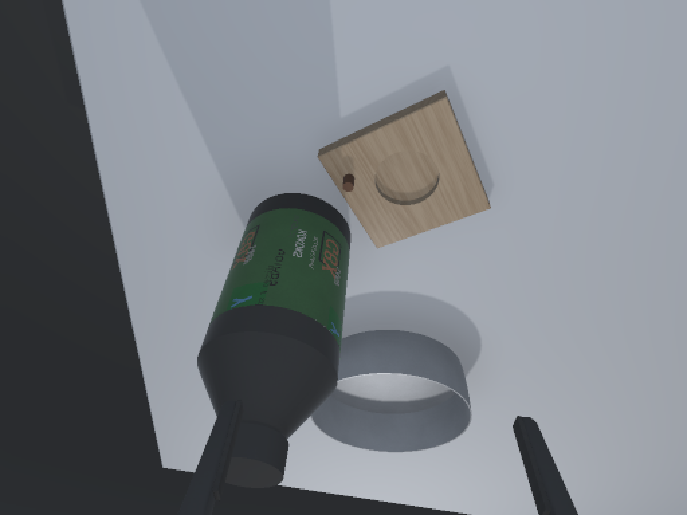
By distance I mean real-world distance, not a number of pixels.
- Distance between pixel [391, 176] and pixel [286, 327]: 10.3 centimeters
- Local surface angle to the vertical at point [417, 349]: 4 degrees
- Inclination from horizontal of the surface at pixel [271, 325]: 90 degrees
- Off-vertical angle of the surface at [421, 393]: 90 degrees
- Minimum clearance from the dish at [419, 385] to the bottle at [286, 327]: 6.8 centimeters
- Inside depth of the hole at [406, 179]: 0.4 centimeters
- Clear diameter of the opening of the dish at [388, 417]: 12.5 centimeters
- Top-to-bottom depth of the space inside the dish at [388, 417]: 3.5 centimeters
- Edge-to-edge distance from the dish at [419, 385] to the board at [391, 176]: 8.8 centimeters
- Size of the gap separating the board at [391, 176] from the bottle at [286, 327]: 1.0 centimeters
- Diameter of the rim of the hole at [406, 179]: 3.4 centimeters
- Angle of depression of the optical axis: 47 degrees
